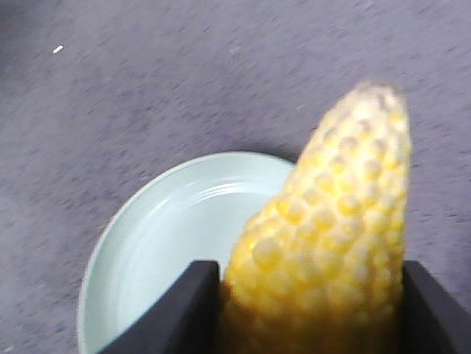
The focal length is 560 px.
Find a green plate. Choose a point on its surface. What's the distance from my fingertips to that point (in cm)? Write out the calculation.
Where the fingertips would meet: at (309, 302), depth ≈ 12.0 cm
Green plate: at (187, 216), depth ≈ 40.1 cm
Forward = object depth - fingertip depth = 40.1 - 12.0 = 28.1 cm
Right of the fingertips ≈ -8.6 cm
Down from the fingertips ≈ 0.9 cm
Straight-line distance = √(forward² + right² + down²) = √(28.1² + (-8.6)² + 0.9²) = 29.4 cm
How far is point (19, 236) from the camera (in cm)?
44.7
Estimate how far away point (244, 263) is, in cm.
10.4
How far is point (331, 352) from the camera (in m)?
0.097
